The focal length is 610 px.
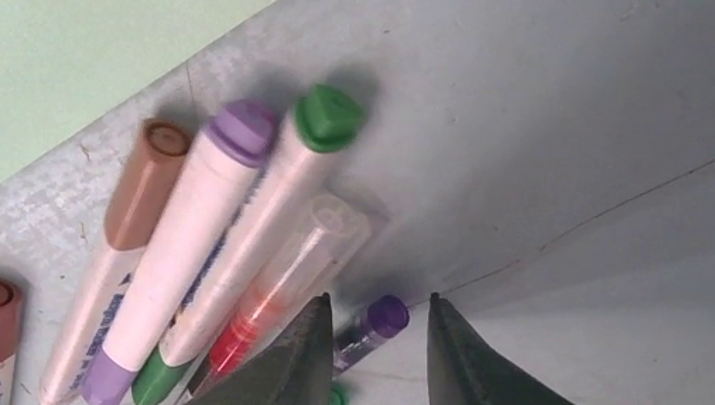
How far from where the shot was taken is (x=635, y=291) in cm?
13.5

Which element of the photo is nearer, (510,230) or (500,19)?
(500,19)

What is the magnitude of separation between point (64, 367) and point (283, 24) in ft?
0.39

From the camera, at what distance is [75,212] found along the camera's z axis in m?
0.15

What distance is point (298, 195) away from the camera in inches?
4.74

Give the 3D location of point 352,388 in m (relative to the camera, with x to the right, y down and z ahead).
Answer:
(-0.001, 0.055, 0.177)

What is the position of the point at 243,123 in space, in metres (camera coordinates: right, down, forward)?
(-0.020, -0.014, 0.112)

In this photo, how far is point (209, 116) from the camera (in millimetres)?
123

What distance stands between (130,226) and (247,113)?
1.49 inches

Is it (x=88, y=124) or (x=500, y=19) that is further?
(x=88, y=124)

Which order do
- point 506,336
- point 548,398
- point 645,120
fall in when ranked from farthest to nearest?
point 506,336 > point 645,120 > point 548,398

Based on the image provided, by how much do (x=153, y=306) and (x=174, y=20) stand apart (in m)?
0.07

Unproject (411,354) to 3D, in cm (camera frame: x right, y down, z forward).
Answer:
(1.5, 4.1, 16.2)

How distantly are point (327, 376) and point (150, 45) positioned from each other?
0.07 metres

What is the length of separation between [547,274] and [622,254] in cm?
1.7

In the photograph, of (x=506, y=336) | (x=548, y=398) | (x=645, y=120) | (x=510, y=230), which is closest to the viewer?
(x=548, y=398)

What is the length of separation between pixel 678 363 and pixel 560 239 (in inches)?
2.11

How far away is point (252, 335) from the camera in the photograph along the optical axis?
0.15 metres

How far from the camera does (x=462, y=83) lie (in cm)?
11.0

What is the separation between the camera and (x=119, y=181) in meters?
0.13

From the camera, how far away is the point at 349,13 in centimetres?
10.5

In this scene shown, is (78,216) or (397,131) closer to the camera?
(397,131)

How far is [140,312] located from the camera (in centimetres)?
14.4
